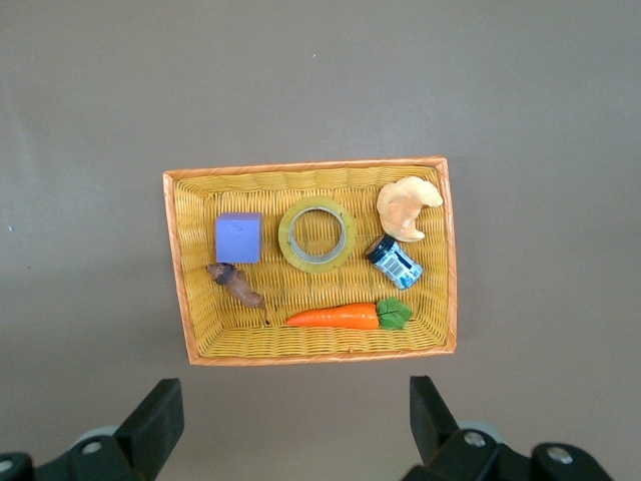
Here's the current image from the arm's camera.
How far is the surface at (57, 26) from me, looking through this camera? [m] 0.57 m
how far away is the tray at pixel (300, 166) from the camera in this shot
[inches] 21 in
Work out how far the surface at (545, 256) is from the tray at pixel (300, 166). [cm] 41 cm
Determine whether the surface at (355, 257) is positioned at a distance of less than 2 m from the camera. yes
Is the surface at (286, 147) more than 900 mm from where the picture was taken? no
